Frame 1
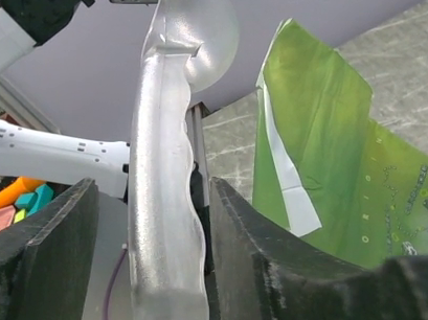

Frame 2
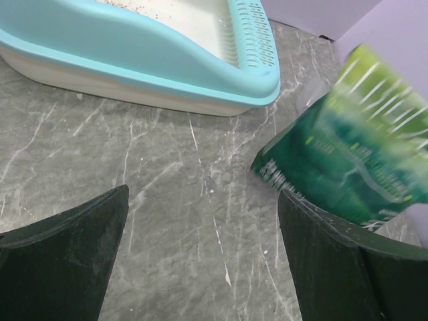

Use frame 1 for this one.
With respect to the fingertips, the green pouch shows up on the right side of the frame.
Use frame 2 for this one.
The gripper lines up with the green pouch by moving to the right.
